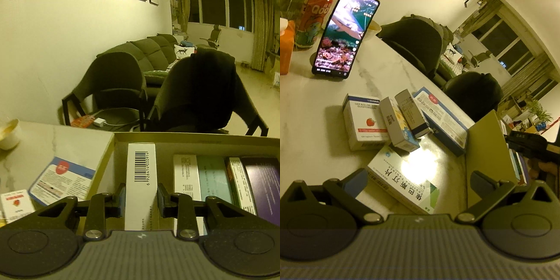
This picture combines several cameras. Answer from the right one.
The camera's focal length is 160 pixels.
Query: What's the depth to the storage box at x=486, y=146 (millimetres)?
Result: Somewhere near 346 millimetres.
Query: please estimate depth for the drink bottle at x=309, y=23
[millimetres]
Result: The depth is 185 millimetres.
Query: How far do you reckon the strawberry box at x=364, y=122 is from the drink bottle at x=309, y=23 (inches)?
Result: Looks like 9.2 inches.
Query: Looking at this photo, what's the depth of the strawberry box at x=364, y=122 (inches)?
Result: About 8.6 inches from the camera.
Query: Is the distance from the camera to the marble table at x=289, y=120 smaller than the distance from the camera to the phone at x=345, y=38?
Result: yes
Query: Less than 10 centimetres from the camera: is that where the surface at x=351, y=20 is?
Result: no
